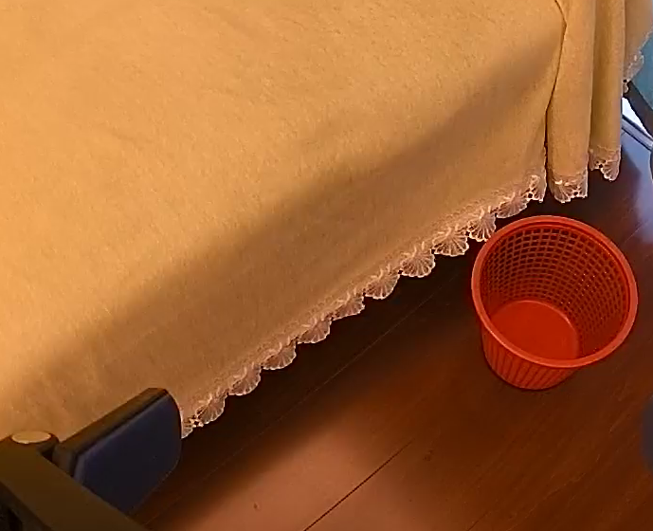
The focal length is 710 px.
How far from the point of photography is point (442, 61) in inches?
28.16

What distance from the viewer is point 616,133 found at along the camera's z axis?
2.950ft

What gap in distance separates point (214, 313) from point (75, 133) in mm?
228

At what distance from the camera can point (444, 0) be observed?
74.9cm

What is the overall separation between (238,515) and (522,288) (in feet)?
1.60

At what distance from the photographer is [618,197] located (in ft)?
3.52

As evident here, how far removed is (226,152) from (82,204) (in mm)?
145

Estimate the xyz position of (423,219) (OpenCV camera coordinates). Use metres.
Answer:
(0.114, -0.055, 0.836)

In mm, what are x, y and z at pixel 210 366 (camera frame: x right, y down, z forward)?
(-126, 108, 757)

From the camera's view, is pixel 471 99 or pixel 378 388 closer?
pixel 471 99

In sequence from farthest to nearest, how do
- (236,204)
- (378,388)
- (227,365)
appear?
(378,388), (227,365), (236,204)

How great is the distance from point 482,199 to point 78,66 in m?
0.51

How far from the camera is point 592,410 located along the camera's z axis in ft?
3.02

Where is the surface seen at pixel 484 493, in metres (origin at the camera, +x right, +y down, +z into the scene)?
(0.202, 0.301, 0.883)

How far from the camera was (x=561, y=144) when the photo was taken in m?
0.86

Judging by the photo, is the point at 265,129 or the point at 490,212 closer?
the point at 265,129

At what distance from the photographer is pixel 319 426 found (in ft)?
3.08

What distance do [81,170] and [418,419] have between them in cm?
54.5

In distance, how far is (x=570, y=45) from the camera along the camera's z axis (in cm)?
76.9

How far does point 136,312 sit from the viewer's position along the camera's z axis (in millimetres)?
619

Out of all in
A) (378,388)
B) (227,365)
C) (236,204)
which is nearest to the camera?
(236,204)

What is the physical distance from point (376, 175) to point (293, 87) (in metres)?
0.12

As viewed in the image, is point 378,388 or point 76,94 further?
point 378,388
